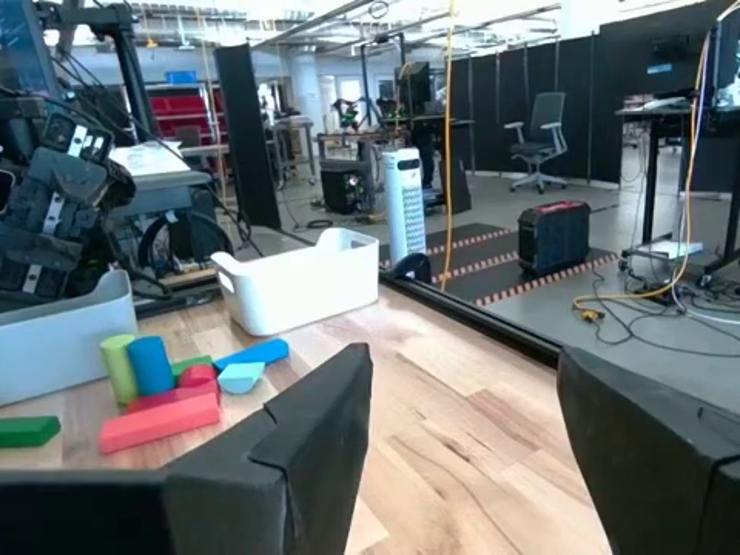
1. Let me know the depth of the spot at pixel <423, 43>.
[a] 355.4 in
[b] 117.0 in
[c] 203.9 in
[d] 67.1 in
c
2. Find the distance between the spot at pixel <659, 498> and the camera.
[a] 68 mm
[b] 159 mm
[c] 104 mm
a
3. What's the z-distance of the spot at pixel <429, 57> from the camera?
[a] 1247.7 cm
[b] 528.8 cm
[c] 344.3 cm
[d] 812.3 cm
b
